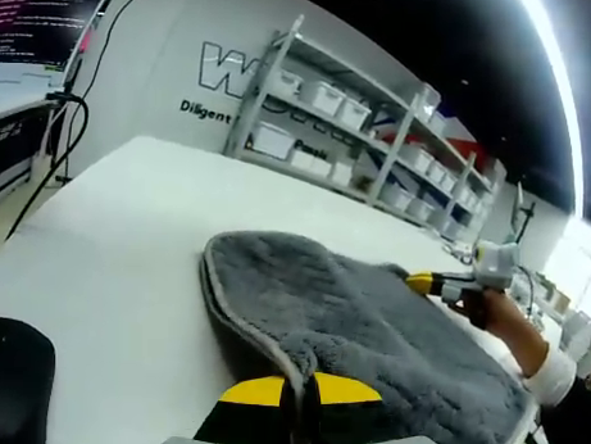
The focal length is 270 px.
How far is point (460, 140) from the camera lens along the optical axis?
393.8 cm

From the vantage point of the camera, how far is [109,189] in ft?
1.12

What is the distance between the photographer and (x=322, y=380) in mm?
97

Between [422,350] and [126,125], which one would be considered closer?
[422,350]

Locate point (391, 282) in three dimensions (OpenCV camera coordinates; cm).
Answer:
(14.6, 8.9, 38.4)

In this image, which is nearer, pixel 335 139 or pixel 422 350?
pixel 422 350

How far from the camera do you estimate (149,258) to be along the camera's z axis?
0.23 m

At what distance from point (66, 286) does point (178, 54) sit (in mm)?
2795

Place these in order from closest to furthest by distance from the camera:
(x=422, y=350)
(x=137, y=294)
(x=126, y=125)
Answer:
(x=137, y=294) < (x=422, y=350) < (x=126, y=125)

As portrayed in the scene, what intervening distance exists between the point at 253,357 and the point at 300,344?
35 mm

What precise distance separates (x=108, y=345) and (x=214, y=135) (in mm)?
2771

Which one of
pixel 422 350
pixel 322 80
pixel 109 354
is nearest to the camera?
pixel 109 354

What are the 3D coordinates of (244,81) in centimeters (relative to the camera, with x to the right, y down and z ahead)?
(-51.6, -145.6, 249.5)

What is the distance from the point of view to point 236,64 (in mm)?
2396

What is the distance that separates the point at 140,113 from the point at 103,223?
2620 millimetres

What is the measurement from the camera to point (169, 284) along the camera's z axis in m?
0.21

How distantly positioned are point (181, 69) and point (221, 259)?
8.922 feet

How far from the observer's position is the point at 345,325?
0.24 m

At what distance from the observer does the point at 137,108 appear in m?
2.19

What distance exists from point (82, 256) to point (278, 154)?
8.243 ft

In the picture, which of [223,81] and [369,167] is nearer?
[223,81]

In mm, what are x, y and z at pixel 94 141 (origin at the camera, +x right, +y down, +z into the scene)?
(-2024, -888, 2118)

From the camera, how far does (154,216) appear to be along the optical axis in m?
0.32
